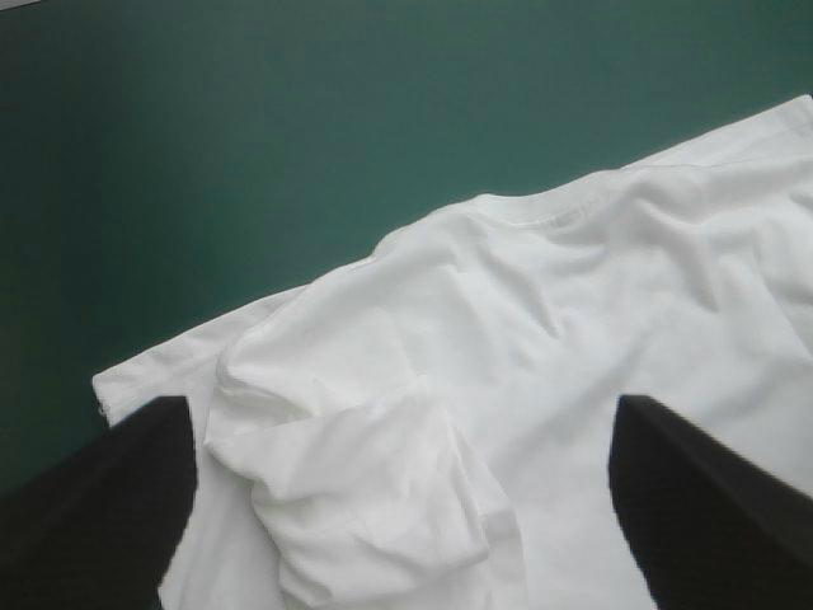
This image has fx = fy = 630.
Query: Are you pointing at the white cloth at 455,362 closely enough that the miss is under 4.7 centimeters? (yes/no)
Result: No.
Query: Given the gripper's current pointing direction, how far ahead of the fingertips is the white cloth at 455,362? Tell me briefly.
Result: Around 23.0 centimeters to go.
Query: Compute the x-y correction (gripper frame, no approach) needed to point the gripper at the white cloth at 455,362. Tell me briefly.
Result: It's 3.3 centimeters to the right and 11.0 centimeters down.
